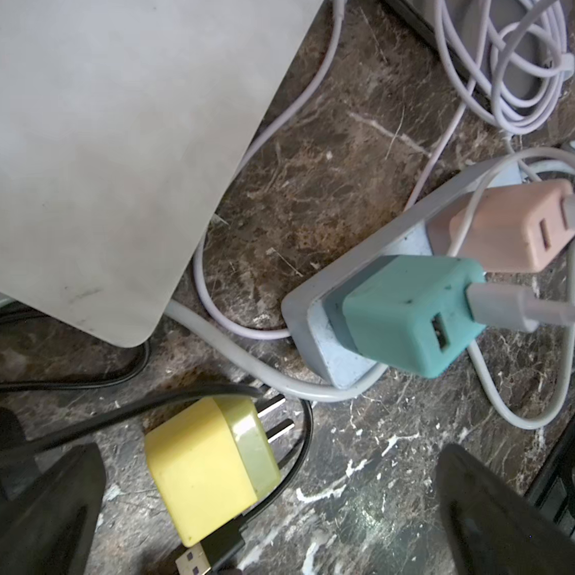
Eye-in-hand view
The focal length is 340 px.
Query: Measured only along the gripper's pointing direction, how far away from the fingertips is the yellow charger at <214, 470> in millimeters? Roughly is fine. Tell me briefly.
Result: Roughly 23 millimetres ahead of the tips.
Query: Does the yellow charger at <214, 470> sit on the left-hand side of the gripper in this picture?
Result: Yes
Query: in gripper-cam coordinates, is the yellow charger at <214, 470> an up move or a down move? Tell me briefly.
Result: Down, as the camera sees it.
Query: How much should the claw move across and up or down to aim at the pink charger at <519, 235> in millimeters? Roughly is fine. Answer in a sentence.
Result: Move 102 millimetres to the right and 38 millimetres up.
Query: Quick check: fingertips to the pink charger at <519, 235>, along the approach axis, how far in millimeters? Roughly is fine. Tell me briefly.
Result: 66 millimetres more.
